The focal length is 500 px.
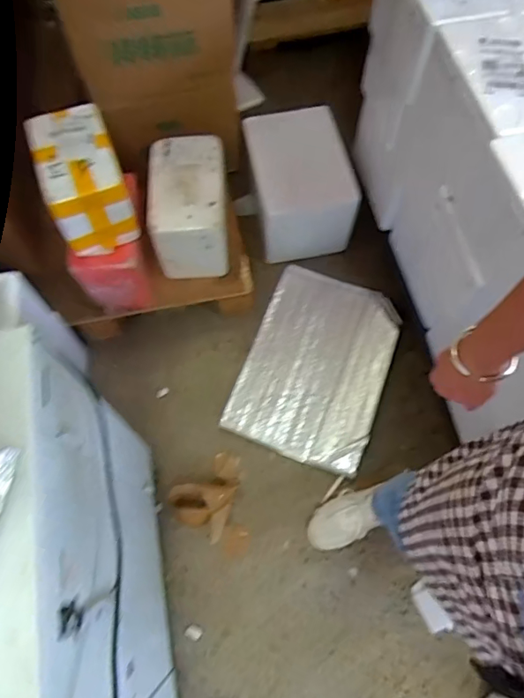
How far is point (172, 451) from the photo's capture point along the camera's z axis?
117.1cm

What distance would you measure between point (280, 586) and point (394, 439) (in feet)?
1.383

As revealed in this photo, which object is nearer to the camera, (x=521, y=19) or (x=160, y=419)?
(x=521, y=19)

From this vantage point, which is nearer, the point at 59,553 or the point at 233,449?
the point at 59,553

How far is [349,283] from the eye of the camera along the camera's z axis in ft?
4.450

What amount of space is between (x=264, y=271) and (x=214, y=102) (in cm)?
42.9

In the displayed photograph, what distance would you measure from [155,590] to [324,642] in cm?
36.6

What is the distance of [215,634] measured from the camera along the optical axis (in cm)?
103.8

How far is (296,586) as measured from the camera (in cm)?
108.7

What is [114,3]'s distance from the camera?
90.0 cm

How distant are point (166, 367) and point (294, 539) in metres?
0.514

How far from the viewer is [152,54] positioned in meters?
1.025

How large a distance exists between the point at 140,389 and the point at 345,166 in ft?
2.506

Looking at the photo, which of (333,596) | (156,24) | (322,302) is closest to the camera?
(156,24)

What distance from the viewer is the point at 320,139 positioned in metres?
1.288

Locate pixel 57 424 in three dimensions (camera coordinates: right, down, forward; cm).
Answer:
(-24.3, 9.0, 59.4)

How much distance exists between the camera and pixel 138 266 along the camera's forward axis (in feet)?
3.579

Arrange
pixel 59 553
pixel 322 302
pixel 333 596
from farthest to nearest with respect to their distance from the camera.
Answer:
pixel 322 302 > pixel 333 596 > pixel 59 553

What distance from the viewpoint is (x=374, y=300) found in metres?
1.326

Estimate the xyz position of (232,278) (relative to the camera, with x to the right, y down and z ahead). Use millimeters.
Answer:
(-72, -171, 1217)

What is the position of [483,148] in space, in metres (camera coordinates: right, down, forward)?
(0.339, -0.307, 0.765)

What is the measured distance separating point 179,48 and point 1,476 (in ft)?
3.053

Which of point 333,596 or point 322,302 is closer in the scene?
point 333,596
